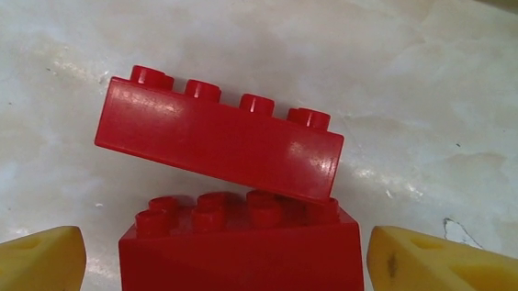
- Quick check: width of the tilted red lego located at column 219, row 137 (mm)? Digits only.
= 19
- At what distance from the camera does the tilted red lego located at column 219, row 137 appear (mm)? Digits only.
= 96
- I'd like the real length of the tilted red lego located at column 219, row 137, please. (in mm) Digits only.
= 64
